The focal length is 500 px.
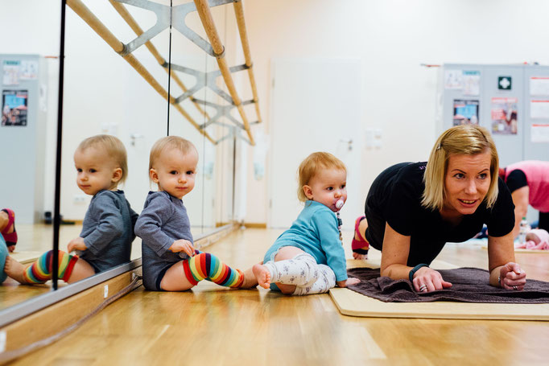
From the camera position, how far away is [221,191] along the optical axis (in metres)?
4.07

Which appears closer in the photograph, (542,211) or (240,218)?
(542,211)

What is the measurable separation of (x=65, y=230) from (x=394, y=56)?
487 centimetres

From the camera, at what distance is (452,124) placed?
4965 mm

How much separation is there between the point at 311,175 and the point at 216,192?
2.28 metres

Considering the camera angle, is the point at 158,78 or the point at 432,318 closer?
the point at 432,318

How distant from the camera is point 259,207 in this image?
5527 mm

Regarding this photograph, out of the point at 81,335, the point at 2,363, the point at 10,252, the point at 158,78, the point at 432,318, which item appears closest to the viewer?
the point at 2,363

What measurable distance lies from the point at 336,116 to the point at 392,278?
417 centimetres

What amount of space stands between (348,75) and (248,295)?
4.50 meters

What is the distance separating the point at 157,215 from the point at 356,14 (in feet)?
15.6

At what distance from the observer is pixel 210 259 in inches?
54.9

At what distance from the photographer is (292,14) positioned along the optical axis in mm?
5566

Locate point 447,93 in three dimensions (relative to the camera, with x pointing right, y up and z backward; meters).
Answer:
(1.74, 0.90, -5.00)

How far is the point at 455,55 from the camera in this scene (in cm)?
546

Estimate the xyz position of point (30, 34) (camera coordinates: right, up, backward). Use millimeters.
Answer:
(-572, 350, -1172)

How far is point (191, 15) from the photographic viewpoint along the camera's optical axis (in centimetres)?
222

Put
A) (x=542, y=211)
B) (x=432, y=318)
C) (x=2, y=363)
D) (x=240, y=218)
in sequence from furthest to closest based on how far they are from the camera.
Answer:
(x=240, y=218) > (x=542, y=211) > (x=432, y=318) > (x=2, y=363)

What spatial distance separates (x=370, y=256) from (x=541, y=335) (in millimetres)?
1630

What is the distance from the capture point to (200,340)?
92 cm

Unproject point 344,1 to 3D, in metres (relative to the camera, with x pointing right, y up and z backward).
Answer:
(0.78, 2.03, -5.55)

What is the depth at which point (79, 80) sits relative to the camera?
169 centimetres

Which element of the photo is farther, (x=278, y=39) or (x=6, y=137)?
(x=278, y=39)
